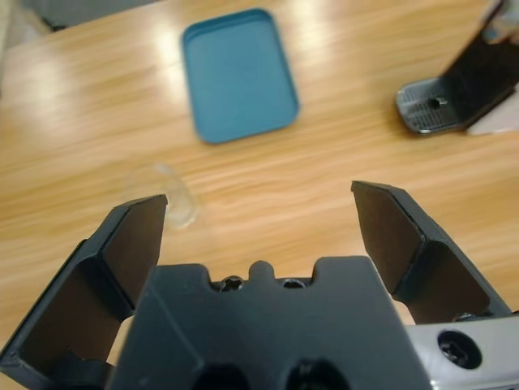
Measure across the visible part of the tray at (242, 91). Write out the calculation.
Actual span ≈ 17.1 cm
Edges: (189, 87), (286, 63)
Span in pixels = √((286 − 189)² + (87 − 63)²) = 100 px
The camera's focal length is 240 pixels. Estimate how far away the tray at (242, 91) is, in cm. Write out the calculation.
Distance = focal length × actual span / span in pixels = 240 × 17.1 / 100 = 41.0 cm
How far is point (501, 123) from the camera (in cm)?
32.9
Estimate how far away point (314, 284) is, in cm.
5.5
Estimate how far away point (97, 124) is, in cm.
41.1
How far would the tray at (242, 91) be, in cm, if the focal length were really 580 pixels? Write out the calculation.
Distance = focal length × actual span / span in pixels = 580 × 17.1 / 100 = 99.2 cm
